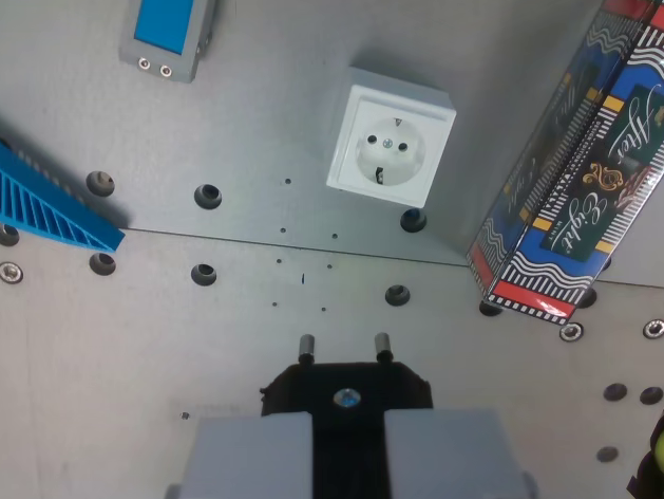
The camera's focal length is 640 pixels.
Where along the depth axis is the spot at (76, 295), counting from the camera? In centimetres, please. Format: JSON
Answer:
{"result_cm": 46.3}
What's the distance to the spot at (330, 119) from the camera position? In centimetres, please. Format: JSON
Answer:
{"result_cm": 40.7}
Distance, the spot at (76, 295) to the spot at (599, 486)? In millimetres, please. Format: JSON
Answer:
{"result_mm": 454}
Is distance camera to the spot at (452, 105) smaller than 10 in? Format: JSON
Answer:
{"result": false}
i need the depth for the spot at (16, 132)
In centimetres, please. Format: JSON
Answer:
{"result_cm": 41.0}
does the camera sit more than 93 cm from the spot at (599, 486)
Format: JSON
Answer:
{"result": false}
